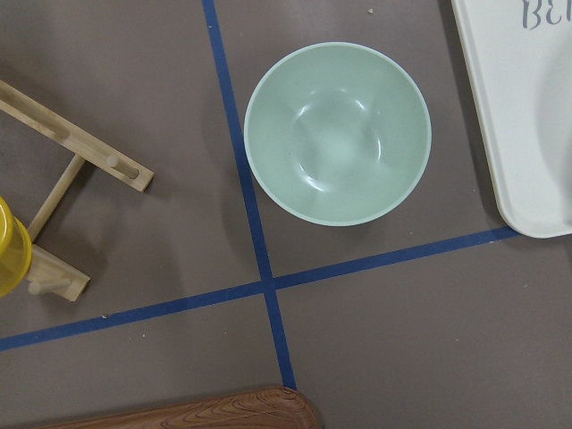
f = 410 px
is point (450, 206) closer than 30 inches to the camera yes
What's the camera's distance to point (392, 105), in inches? ~12.5 inches
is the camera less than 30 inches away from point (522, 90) yes
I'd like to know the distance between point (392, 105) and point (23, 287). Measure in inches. ~13.1 inches
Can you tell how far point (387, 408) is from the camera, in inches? ~13.3 inches
